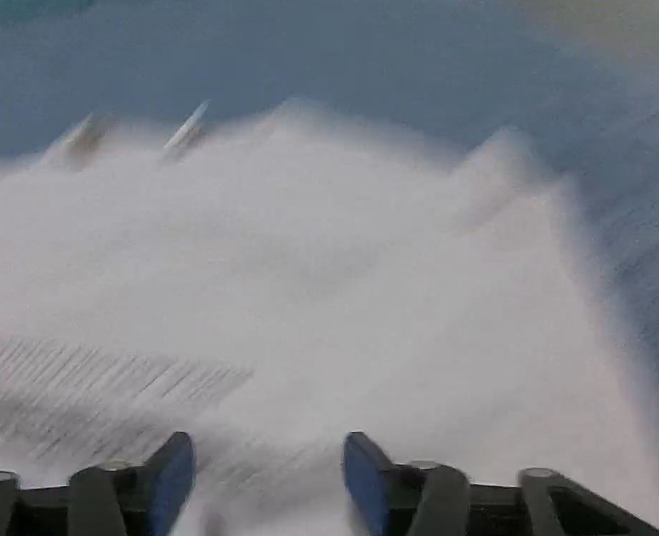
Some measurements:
The distance from the camera to the surface at (220, 98) is forty-five centimetres.
The distance from the camera to the surface at (628, 20) minus the distance to the surface at (95, 369) comes out to one hundred nineteen centimetres.
The surface at (643, 482) has a depth from the camera of fifteen centimetres.
The surface at (163, 178) lies at roughly thirty-four centimetres from the camera.
Between the surface at (499, 279) and the surface at (601, 402), the one lying at greater depth is the surface at (499, 279).
